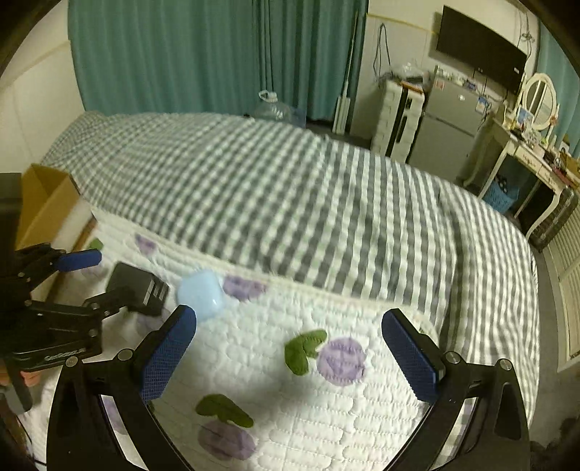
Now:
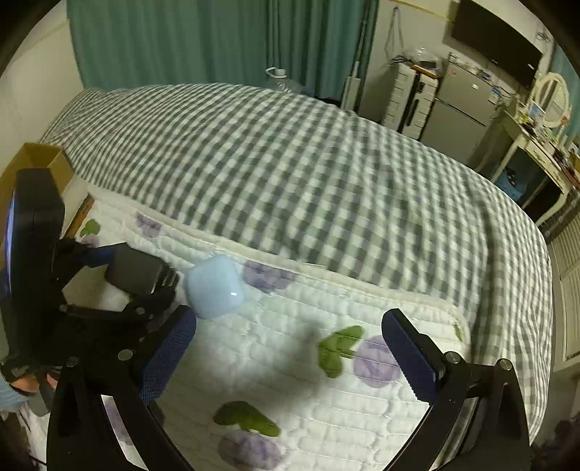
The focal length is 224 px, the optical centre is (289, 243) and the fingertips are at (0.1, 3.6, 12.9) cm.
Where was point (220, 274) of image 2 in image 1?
[204, 286]
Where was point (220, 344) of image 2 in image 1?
[203, 344]
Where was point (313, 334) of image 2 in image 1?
[281, 336]
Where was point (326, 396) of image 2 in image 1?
[293, 392]
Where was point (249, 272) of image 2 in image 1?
[229, 284]
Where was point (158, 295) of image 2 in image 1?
[150, 304]
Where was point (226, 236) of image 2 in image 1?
[210, 253]
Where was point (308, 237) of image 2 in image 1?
[278, 253]
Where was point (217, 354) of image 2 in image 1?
[200, 353]
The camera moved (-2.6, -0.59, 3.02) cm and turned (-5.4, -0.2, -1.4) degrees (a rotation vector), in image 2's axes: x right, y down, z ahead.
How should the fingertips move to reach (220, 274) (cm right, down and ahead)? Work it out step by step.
Match in image 1: (204, 286)
Lens distortion: too large to triangulate
Depth ≈ 17.1 cm
Right of the camera ≈ -5.5 cm
Down from the camera ≈ 2.5 cm
From the fingertips = (right, down, depth) - fingertips = (-5.5, 2.5, 17.1) - (0.1, 3.6, 12.9) = (-5.6, -1.1, 4.2) cm
If I closed now, would that point be between the fingertips? no
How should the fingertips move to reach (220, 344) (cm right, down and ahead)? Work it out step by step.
Match in image 1: (203, 344)
Lens distortion: too large to triangulate
Depth ≈ 16.1 cm
Right of the camera ≈ -5.5 cm
Down from the camera ≈ 8.1 cm
From the fingertips = (right, down, depth) - fingertips = (-5.5, 8.1, 16.1) - (0.1, 3.6, 12.9) = (-5.6, 4.5, 3.2) cm
If I closed now, would that point be between the fingertips? no
